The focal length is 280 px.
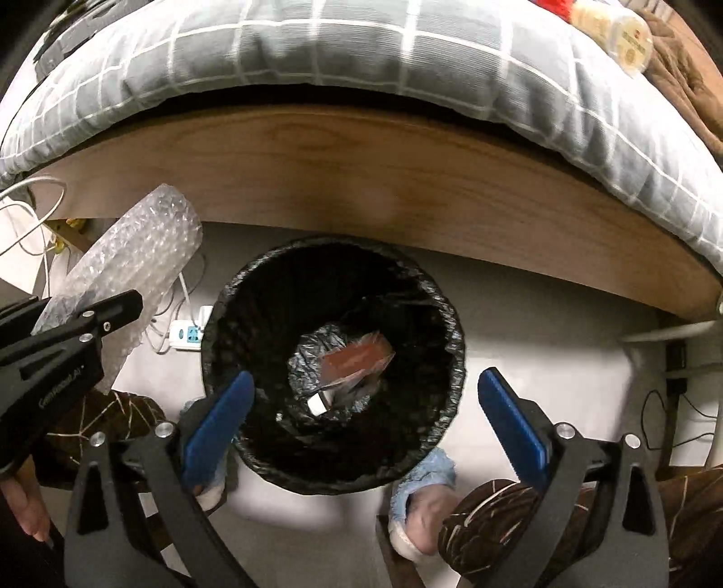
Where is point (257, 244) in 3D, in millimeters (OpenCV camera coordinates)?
(-242, -111, 566)

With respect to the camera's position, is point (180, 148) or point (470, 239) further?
point (470, 239)

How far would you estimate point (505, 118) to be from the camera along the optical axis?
0.370ft

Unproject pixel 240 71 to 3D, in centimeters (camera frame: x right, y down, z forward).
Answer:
(-7.0, -12.2, 10.3)

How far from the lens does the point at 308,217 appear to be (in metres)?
0.272

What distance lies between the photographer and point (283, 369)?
1.433ft

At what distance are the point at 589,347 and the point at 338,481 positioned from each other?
68.9 cm

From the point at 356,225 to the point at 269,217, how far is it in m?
0.094

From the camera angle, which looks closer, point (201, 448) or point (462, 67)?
point (201, 448)

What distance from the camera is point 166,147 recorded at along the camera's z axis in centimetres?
17.0

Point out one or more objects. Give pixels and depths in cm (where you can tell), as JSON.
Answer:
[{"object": "black-lined trash bin", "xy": [226, 299], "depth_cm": 27.6}, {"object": "reddish wrapper", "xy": [357, 358]}]

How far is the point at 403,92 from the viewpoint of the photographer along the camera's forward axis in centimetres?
11.4

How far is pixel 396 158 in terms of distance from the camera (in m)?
0.179

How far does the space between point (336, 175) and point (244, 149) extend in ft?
0.256

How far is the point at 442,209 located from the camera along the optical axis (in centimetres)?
22.6

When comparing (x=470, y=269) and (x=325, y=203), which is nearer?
(x=325, y=203)

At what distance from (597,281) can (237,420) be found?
40.9 centimetres

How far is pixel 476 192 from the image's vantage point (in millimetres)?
196
